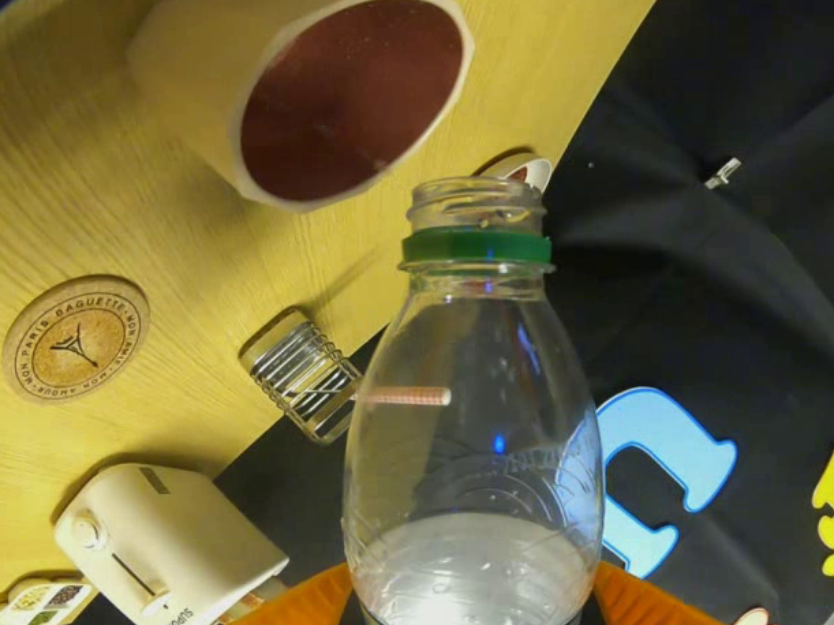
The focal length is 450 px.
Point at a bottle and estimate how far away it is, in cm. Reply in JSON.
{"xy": [474, 467], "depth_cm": 8.4}
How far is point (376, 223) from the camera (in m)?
0.383
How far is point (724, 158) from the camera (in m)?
0.809
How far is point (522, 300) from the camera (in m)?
0.092
